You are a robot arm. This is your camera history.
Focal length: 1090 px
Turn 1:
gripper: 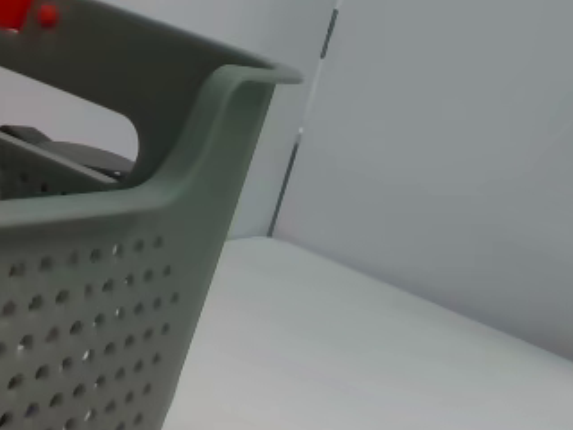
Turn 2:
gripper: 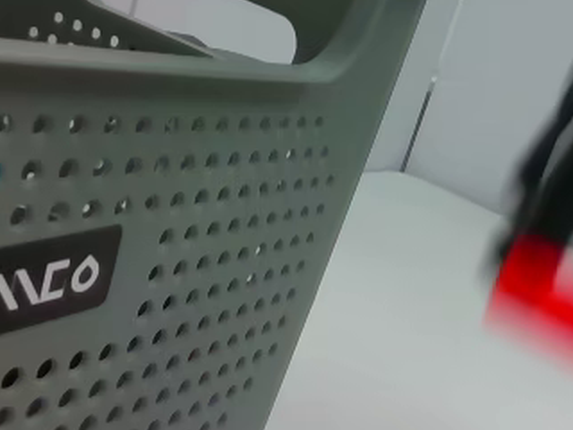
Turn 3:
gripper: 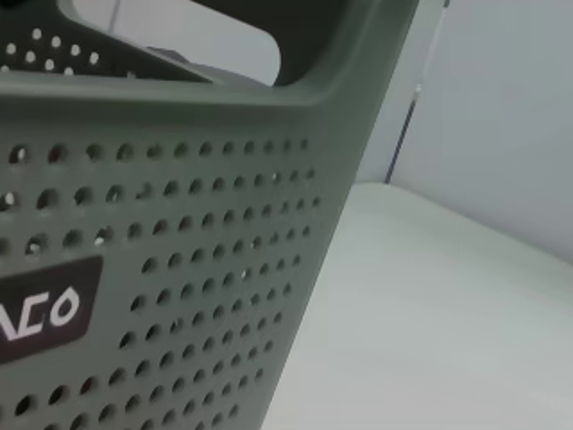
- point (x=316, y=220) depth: 13.8 inches.
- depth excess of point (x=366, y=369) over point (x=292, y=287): 7.8 inches.
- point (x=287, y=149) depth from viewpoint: 12.3 inches.
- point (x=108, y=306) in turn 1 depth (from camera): 12.0 inches.
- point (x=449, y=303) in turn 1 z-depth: 36.0 inches.
